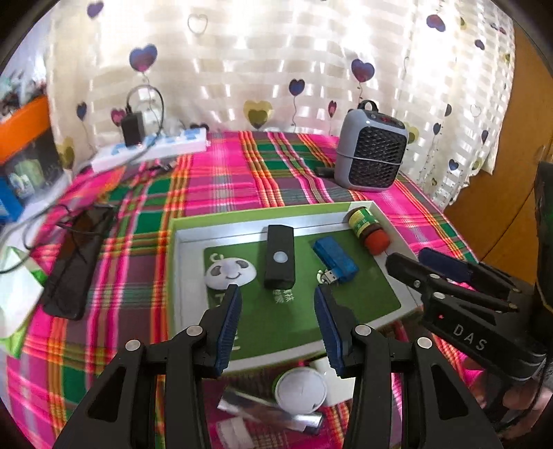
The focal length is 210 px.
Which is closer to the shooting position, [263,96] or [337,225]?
[337,225]

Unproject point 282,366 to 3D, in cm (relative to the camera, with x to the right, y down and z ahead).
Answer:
(0.5, 9.5, 13.3)

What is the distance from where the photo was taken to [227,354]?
3.01 inches

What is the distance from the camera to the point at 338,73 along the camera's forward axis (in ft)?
1.285

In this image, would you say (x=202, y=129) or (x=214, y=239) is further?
(x=202, y=129)

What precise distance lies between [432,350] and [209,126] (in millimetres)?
524

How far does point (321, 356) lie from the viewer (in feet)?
0.449

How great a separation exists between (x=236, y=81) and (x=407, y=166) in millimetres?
616

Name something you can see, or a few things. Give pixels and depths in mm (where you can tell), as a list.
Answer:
- round white lid (301, 389): 109 mm
- shallow green-rimmed box tray (221, 218): 207 mm
- dark phone (78, 266)
- white panda-face disc (230, 273): 171 mm
- red cap (377, 243): 219 mm
- blue USB stick (335, 259): 204 mm

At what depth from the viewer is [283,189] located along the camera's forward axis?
29.9 cm

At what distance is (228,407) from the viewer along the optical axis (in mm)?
110

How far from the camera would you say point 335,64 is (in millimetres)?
375

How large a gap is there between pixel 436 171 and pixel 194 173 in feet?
3.018

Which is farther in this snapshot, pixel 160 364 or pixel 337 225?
pixel 337 225

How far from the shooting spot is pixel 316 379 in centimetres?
11.4

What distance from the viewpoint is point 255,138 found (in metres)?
0.436

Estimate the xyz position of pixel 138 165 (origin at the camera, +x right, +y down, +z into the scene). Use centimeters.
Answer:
(-25.8, -13.0, 32.3)

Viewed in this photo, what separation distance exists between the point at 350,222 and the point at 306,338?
15.1cm
